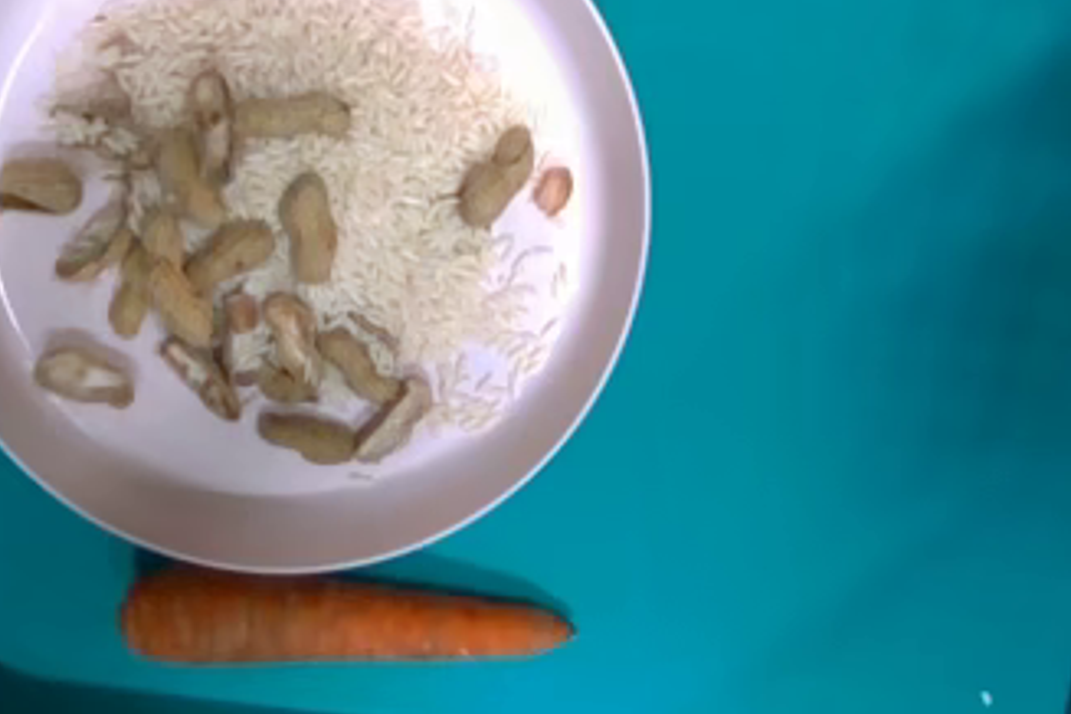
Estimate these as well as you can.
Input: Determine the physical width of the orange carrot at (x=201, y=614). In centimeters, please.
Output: I'd put it at 2.2 centimeters.
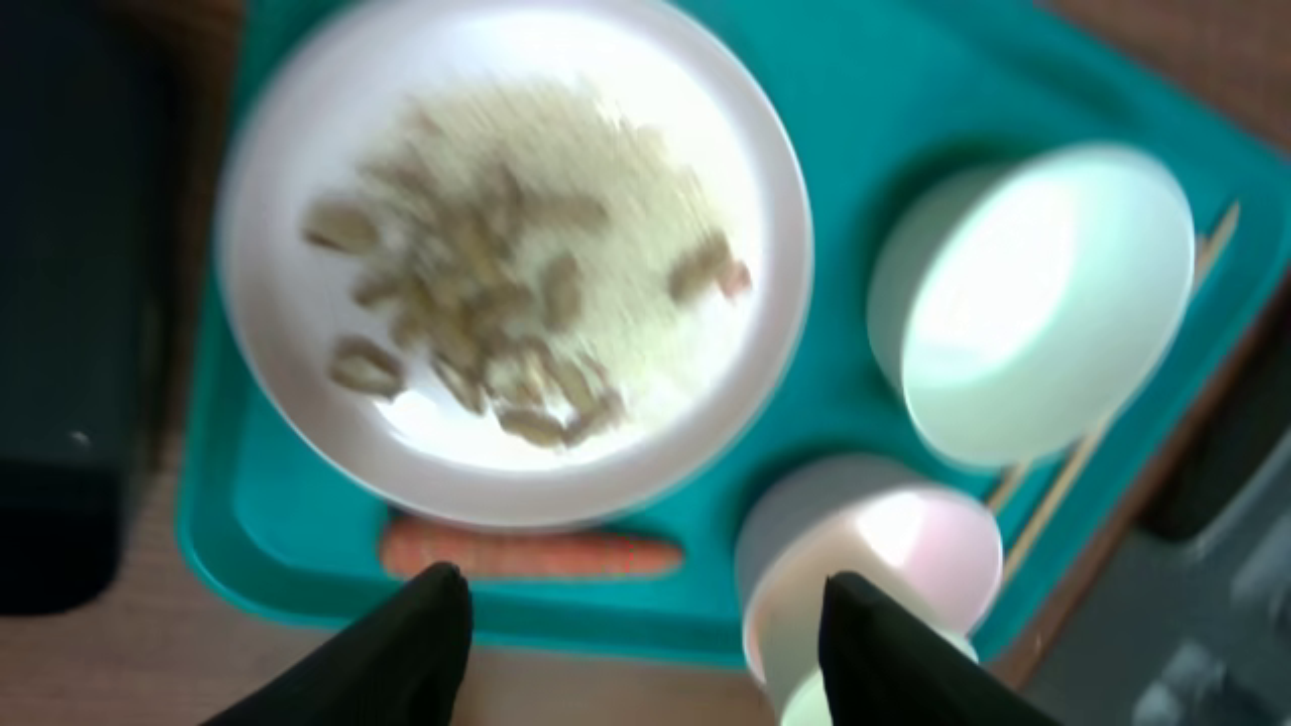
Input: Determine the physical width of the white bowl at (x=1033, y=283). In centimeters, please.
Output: I'd put it at 11.9 centimeters.
